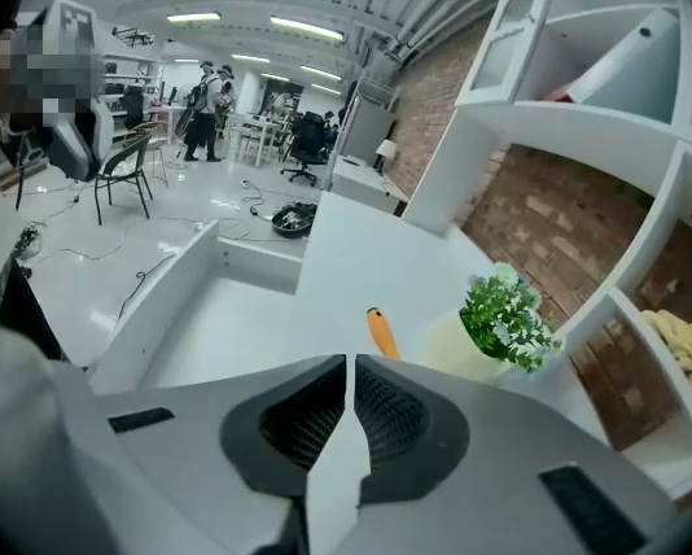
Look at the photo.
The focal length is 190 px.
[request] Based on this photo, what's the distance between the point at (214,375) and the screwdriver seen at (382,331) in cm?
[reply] 28.5
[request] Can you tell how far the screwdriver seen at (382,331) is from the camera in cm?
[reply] 28.4
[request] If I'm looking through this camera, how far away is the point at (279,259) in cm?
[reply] 44.0
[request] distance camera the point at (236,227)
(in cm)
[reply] 160.3
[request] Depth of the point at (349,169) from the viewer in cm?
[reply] 147.0
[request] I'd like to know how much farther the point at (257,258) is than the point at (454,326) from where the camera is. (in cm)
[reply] 15.9
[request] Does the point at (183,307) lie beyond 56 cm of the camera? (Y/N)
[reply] N
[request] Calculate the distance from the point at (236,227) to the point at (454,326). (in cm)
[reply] 183.4
